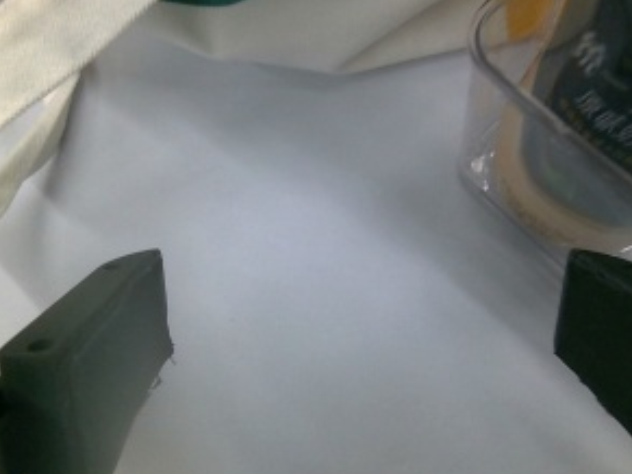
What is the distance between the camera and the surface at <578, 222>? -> 12.4 cm
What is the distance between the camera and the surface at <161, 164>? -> 19.6 cm
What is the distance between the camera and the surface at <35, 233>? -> 20.5 cm
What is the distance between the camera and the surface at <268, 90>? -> 19.2 cm
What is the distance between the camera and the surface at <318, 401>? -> 16.4 cm
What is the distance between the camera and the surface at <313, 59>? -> 16.8 cm
